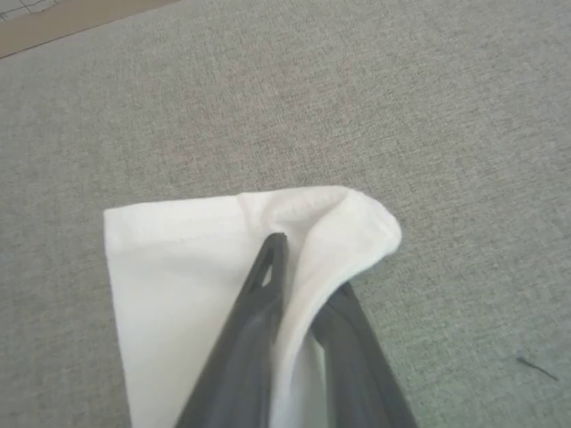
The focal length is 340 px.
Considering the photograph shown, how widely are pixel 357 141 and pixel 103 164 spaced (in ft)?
0.315

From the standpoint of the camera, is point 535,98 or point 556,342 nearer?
point 556,342

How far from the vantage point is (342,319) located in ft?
0.247

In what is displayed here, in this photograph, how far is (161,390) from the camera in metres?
0.099

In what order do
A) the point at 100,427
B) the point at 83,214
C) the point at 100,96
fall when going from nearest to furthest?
the point at 100,427
the point at 83,214
the point at 100,96

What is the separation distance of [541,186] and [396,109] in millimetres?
58

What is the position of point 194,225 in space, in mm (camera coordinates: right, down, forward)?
(-31, 4, 114)

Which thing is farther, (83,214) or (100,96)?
(100,96)

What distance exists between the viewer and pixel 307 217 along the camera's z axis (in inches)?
4.39

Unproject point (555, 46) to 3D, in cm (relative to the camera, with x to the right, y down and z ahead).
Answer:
(11.5, -7.1, 14.0)

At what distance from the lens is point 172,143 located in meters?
0.129

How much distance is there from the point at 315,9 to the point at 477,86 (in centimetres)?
7.9

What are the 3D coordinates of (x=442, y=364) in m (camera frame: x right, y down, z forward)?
(0.046, 0.044, 0.100)

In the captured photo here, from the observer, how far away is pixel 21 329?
4.25 inches

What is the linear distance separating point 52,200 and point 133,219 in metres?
0.035

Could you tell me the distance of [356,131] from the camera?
0.417 ft

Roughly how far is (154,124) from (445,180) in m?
0.111

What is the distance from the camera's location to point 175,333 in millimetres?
104

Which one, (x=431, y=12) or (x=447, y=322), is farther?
(x=431, y=12)

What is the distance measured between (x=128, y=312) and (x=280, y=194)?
62 mm

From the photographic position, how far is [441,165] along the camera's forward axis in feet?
0.397

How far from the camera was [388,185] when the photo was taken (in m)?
0.119

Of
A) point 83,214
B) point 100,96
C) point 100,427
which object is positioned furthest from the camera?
point 100,96
